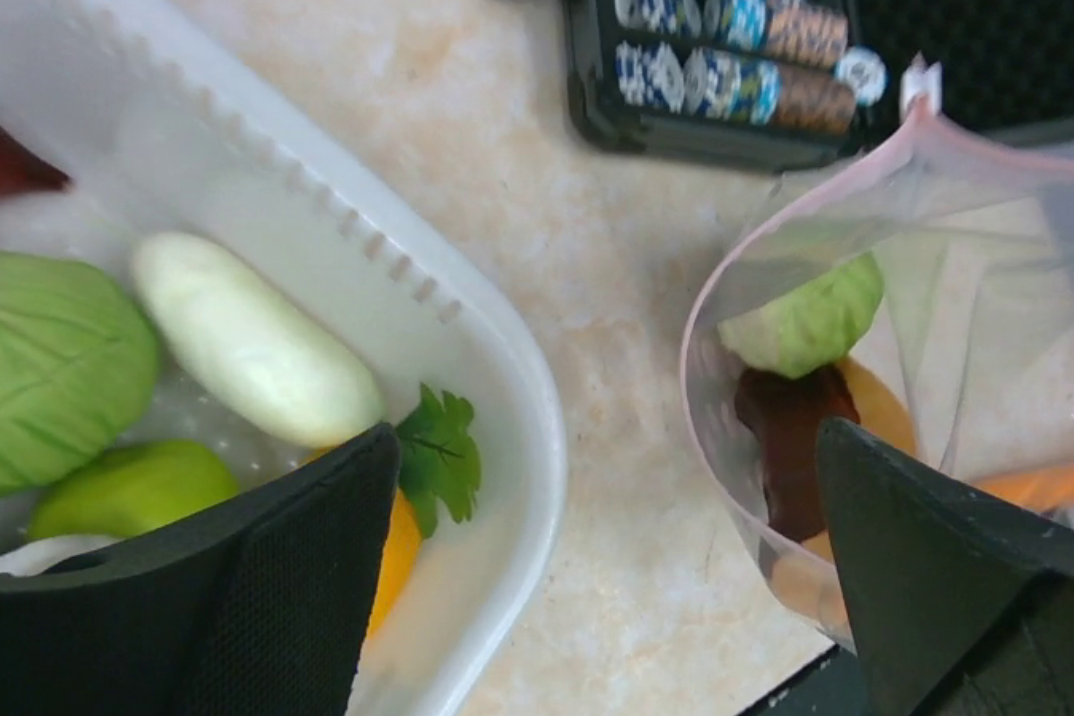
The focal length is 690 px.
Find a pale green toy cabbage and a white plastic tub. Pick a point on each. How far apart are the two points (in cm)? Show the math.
Pale green toy cabbage: pixel (40, 337), depth ~ 24.1 cm
White plastic tub: pixel (190, 153), depth ~ 34.6 cm
Gap across the image ~ 9.5 cm
Depth gap = 34.6 - 24.1 = 10.5 cm
Total distance = sqrt(gap across the image**2 + depth gap**2) = sqrt(9.5**2 + 10.5**2) = 14.2 cm
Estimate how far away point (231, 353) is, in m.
0.29
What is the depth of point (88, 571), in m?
0.07
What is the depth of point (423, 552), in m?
0.32
